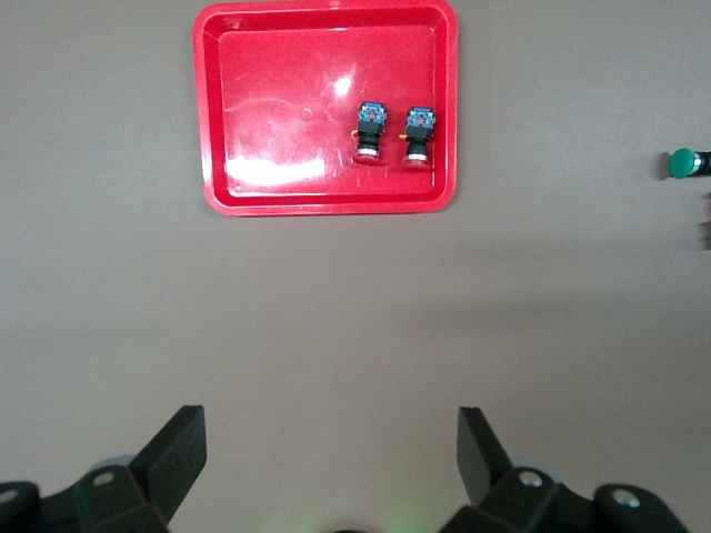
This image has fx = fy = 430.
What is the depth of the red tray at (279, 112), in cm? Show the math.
True span ≈ 33.6 cm
Edges: (198, 108), (457, 108)
Apparent span = 457 − 198 = 259 px
Distance = focal length × true span ÷ apparent span = 430 × 33.6 ÷ 259 = 55.8 cm
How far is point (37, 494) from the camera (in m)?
0.102
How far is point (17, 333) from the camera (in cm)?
64.4
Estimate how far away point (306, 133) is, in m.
0.584
